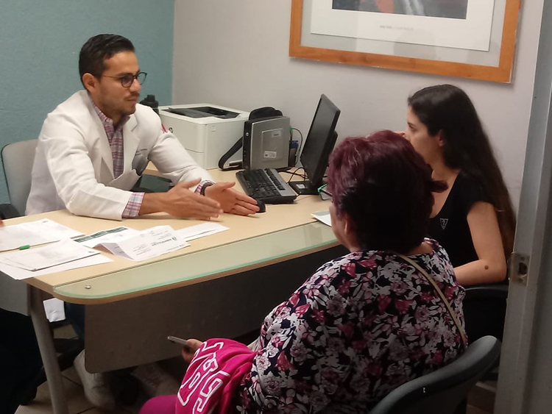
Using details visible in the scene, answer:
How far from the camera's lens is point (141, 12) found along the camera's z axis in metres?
3.45

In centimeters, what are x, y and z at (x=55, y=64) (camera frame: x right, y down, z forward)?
(-103, -67, 319)

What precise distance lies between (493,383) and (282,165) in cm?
131

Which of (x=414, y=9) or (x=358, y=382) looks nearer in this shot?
(x=358, y=382)

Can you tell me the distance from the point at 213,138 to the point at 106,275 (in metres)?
1.35

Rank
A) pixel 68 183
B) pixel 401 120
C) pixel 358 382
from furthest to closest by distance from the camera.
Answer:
1. pixel 401 120
2. pixel 68 183
3. pixel 358 382

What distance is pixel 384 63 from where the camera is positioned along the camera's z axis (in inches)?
111

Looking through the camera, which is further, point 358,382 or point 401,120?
point 401,120

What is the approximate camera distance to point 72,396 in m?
2.57

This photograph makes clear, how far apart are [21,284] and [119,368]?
1.54 feet

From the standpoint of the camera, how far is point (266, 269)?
270cm

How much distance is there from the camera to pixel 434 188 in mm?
1349

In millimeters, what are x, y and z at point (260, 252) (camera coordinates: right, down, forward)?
(-46, 138, 2076)

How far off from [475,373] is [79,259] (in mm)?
1144

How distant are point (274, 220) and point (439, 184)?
43.2 inches

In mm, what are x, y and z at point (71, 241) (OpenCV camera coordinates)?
(-618, 104, 2062)

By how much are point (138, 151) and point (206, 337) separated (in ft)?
2.61

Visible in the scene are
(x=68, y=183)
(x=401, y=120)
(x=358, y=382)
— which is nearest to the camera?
(x=358, y=382)

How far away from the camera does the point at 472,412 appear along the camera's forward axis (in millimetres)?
2580

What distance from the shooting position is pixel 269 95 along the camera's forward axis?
330cm

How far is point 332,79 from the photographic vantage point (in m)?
3.03

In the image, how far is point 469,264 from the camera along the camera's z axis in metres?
2.18
